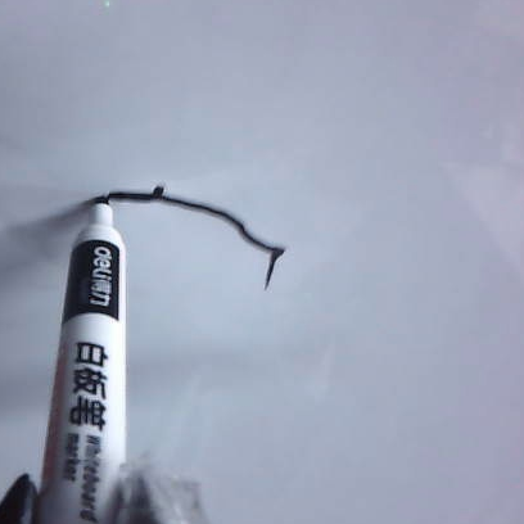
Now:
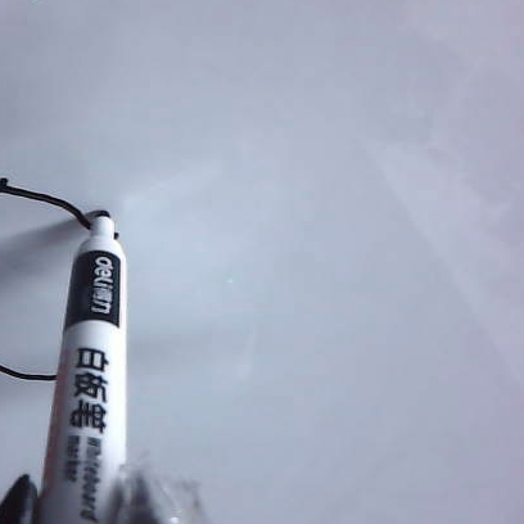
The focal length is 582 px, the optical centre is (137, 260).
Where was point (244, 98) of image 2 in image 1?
[462, 98]
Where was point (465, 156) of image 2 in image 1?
out of view
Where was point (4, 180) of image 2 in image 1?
[159, 188]
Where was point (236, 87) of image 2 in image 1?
[454, 86]
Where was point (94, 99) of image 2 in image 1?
[276, 99]
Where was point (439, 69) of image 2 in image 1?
out of view
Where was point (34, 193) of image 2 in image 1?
[191, 202]
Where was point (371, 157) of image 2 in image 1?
out of view
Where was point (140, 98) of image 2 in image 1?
[332, 97]
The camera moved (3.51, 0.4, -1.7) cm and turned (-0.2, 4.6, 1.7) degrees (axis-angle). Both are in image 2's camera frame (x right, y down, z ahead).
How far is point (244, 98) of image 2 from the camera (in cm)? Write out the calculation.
Match in image 1: (462, 98)
Lens distortion: small
With the camera's turn undone = (462, 98) rotated by (0.2, -4.6, -1.7) degrees = (399, 94)
Shift in x = 399 − 244 = 155 px
Pixels from centre = 399 − 137 = 262 px
Depth = (focal length × move right − pixels from centre × move ahead) / shift = (582 × 3.51 − 262 × (-1.7)) / 155 = (2042.82 − (-445.4)) / 155 = 2488.22 / 155 = 16.1 cm
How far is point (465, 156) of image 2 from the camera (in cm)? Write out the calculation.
Match in image 1: out of view, so can't triangulate
Depth ≈ 15.7 cm
